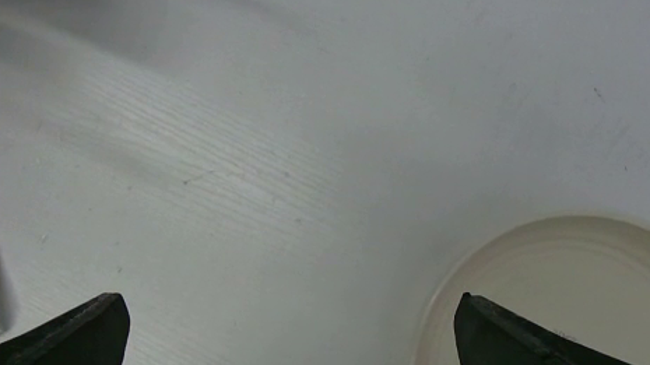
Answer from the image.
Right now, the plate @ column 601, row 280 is 269 mm from the gripper tips.
